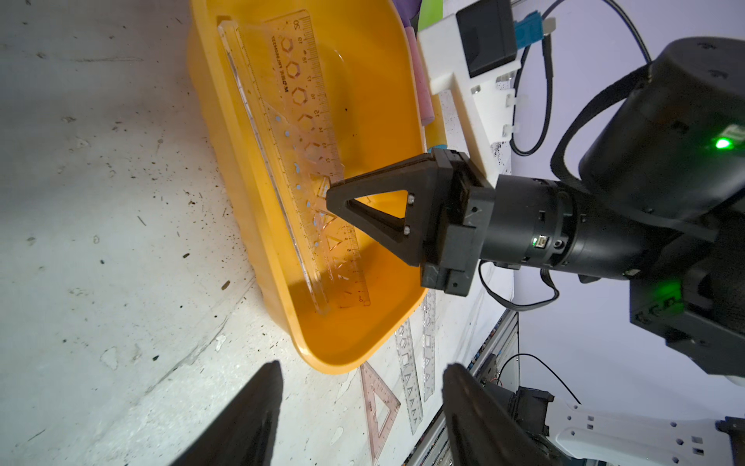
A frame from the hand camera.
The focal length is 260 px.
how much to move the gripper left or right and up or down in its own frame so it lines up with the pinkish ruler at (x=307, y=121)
4.7 cm left, then 6.6 cm up

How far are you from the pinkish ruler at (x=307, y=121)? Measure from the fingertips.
17.9 cm

